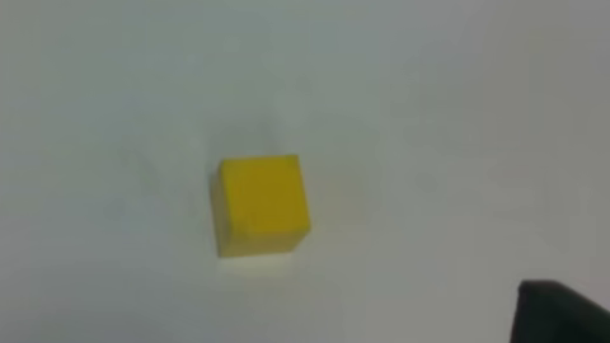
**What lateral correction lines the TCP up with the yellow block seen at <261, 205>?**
0.022 m right

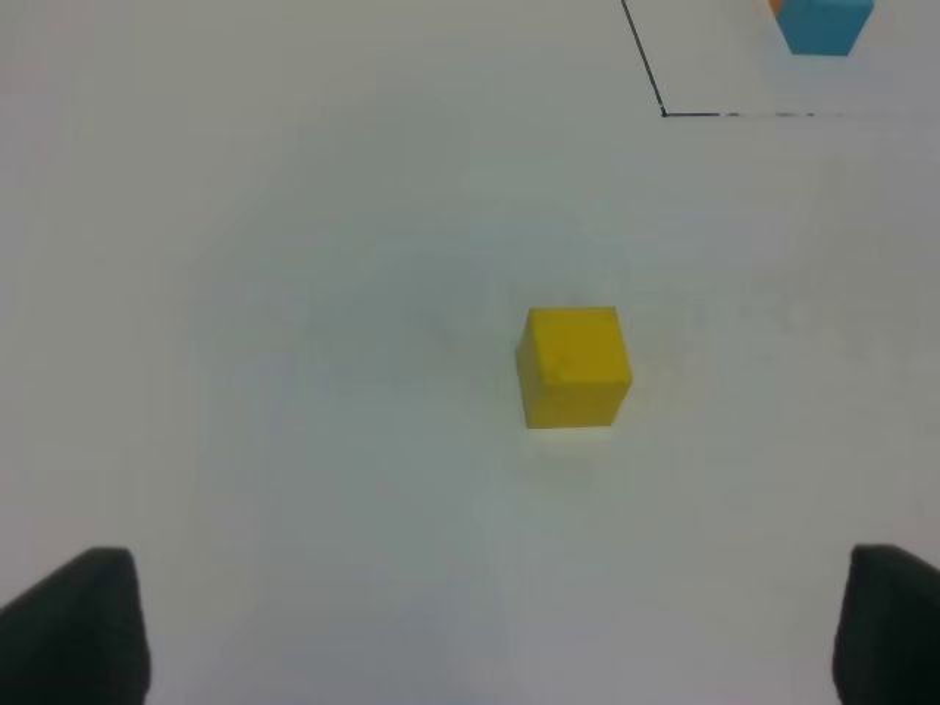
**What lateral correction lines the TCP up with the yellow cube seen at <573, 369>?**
0.038 m right

